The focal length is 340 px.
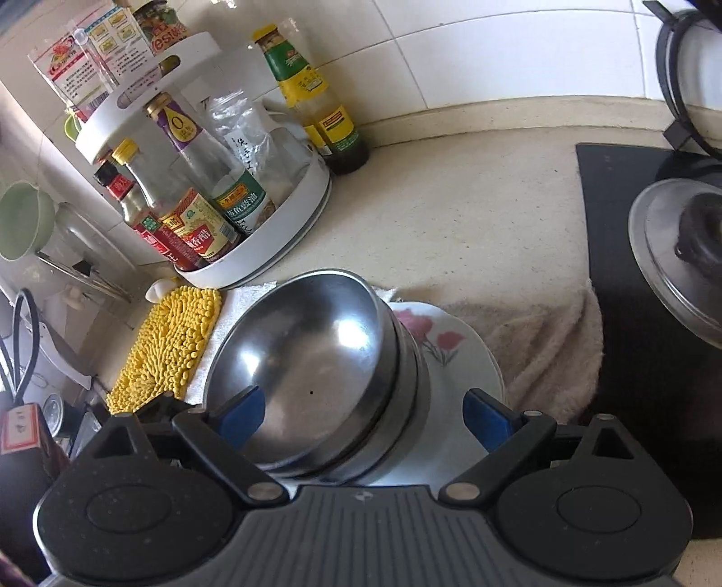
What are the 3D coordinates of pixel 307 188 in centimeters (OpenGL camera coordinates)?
(-7.5, 16.6, -42.4)

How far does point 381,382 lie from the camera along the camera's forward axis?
4.96 inches

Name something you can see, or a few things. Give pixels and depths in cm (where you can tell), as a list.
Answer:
- lidded pot (677, 252)
- beige towel (533, 343): 21.2 cm
- black stove (632, 315): 18.5 cm

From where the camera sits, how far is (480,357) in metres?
0.196

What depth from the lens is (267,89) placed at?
0.471 metres

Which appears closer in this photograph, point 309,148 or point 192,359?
point 192,359

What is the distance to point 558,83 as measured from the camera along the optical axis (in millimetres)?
301

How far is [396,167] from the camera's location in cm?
44.2

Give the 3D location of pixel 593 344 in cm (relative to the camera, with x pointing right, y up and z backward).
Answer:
(15.3, -2.0, -18.7)

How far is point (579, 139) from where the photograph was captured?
313mm

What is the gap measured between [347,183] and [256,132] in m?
0.156

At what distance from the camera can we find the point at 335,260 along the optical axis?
0.380 m

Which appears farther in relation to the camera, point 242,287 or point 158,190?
point 242,287

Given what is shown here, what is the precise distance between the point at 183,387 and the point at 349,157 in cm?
39.6

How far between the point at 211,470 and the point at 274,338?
0.124 m

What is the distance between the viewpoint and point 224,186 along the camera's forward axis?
36.8 centimetres

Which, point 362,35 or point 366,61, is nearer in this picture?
point 362,35

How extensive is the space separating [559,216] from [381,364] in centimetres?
25.5
